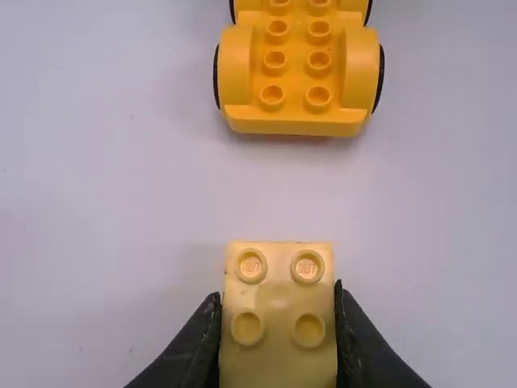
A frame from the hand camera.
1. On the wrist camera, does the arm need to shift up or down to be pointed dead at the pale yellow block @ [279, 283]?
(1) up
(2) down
1
